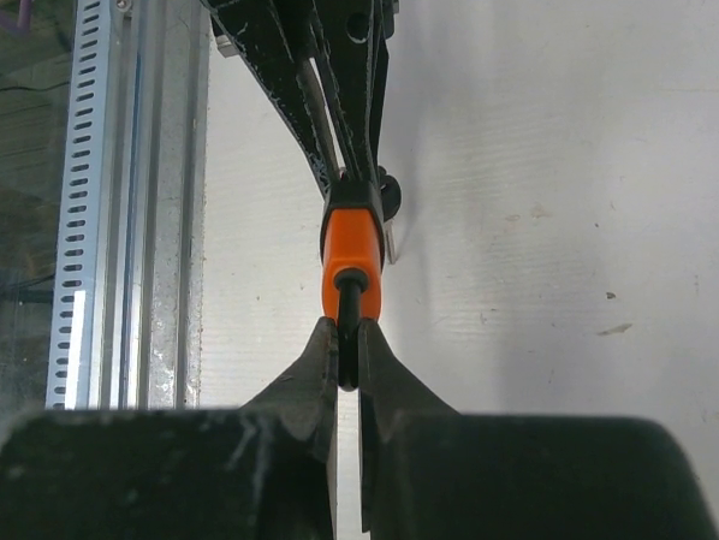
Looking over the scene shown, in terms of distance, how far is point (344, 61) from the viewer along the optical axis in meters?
0.152

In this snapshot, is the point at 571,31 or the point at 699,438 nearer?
the point at 699,438

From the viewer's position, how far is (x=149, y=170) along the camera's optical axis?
0.325m

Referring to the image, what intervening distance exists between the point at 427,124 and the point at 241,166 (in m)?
0.120

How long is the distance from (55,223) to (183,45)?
16.1 centimetres

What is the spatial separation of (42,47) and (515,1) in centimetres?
36.5

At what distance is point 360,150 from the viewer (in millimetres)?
170

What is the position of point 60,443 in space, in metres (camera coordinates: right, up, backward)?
(-0.021, -0.012, -0.033)

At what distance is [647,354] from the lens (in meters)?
0.218

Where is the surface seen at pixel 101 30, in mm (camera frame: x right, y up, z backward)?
(-199, 184, -356)

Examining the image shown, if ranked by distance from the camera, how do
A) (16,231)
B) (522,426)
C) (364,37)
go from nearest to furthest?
(522,426), (364,37), (16,231)

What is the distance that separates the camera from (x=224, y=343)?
286 millimetres

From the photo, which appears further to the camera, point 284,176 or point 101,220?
point 101,220

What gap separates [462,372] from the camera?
24.1 cm

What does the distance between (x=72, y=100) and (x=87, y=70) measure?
2.6 centimetres

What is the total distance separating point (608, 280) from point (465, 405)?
0.093 m

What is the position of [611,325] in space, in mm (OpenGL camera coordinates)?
(121, -27, -224)

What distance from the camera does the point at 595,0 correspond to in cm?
24.6

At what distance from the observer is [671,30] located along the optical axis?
23.3cm

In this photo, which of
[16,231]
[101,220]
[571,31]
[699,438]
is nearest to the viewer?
[699,438]

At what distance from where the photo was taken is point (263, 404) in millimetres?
80

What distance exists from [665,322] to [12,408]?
1.369 ft
